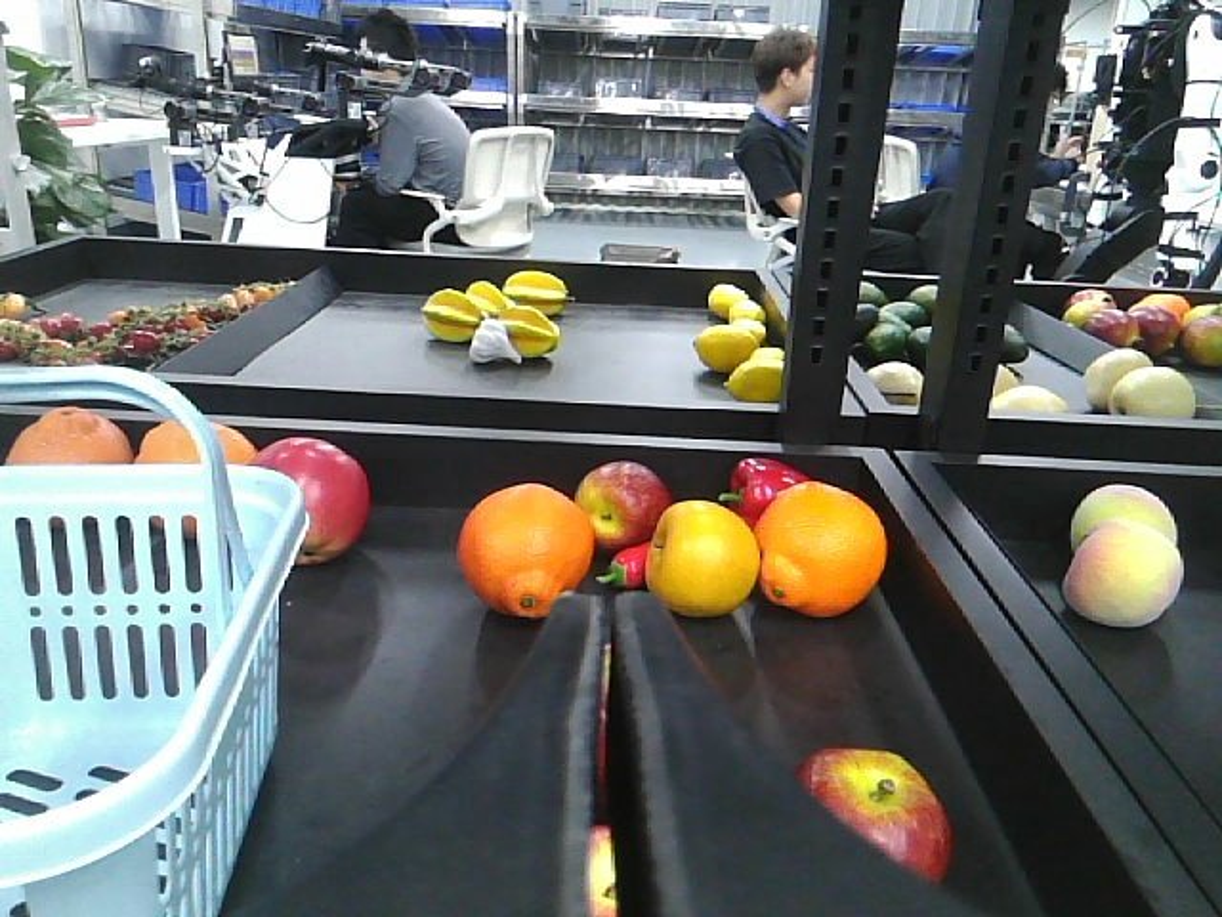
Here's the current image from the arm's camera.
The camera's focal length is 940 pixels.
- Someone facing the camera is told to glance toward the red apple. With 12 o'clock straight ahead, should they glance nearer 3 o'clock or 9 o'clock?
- 9 o'clock
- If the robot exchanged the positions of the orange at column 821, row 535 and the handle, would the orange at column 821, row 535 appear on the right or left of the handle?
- left
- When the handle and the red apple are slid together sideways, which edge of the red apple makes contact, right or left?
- left
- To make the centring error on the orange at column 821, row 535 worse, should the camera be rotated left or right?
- left
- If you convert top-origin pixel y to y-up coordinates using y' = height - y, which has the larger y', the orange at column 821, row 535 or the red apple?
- the orange
